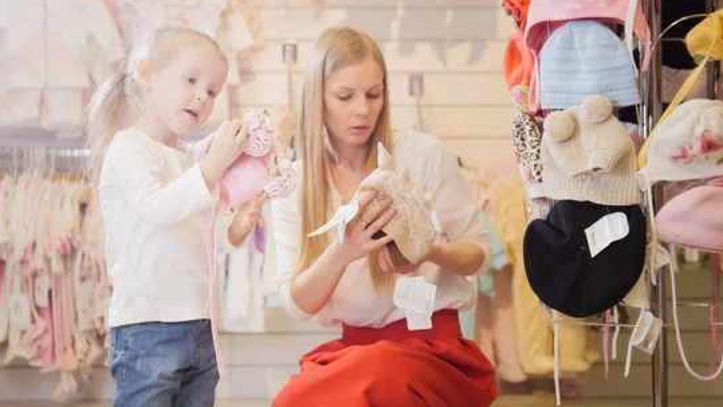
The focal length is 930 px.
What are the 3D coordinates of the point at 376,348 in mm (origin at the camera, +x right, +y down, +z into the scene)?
(35, 343, 2202)

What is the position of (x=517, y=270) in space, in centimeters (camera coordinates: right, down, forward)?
(63, 27, 375)

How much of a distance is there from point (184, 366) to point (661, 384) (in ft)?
4.33

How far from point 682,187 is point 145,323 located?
5.71 feet

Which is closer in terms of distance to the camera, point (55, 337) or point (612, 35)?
point (612, 35)

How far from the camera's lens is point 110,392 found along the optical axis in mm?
4034

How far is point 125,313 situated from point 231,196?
14.1 inches

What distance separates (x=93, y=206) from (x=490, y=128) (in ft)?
5.83

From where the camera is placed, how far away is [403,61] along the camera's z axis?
4242 mm

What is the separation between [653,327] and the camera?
7.38ft

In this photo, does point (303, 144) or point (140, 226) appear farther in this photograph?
point (303, 144)

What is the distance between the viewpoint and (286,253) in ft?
8.52

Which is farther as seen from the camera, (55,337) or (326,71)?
(55,337)

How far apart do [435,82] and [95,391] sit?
2037mm

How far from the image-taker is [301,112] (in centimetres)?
257

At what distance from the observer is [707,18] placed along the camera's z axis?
2.22 metres

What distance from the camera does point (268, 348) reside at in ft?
13.7

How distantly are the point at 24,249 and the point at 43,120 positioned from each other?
22.3 inches

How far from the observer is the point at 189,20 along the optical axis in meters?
4.01

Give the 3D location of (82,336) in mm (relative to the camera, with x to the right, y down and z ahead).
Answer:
(-1145, 545, 3813)

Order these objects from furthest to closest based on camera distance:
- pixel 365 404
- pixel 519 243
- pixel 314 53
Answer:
pixel 519 243 > pixel 314 53 > pixel 365 404

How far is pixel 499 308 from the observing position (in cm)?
384

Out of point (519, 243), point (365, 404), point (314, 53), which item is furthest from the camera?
point (519, 243)
